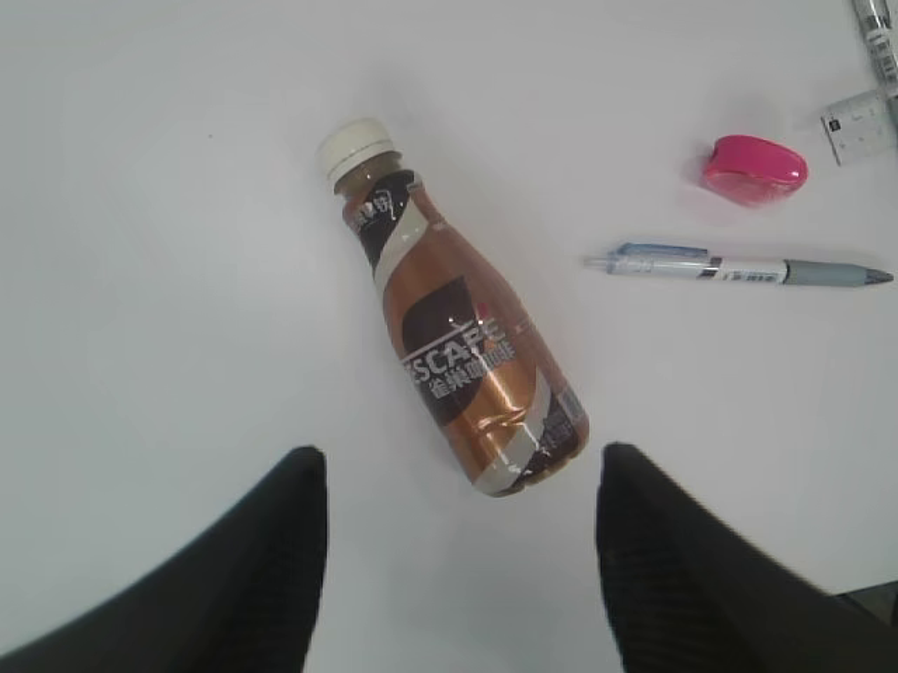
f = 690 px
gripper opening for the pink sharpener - 0.038 m
